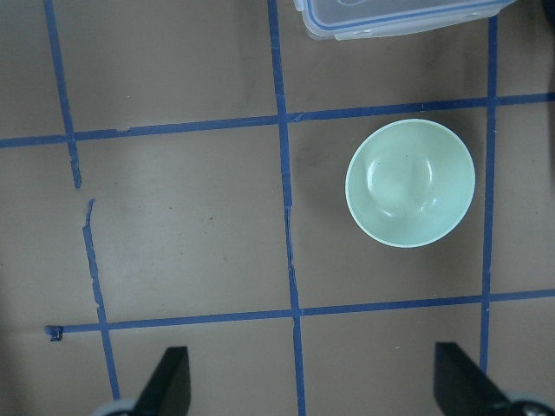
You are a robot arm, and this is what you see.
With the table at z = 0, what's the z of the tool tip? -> about 326 mm
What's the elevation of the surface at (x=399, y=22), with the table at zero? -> about 75 mm
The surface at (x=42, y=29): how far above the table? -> about 0 mm
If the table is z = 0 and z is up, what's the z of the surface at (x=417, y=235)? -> about 42 mm
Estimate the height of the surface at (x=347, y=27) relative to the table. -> about 77 mm
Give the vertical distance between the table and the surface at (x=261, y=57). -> about 0 mm
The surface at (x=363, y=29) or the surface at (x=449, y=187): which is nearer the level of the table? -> the surface at (x=449, y=187)
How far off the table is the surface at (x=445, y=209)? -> about 33 mm
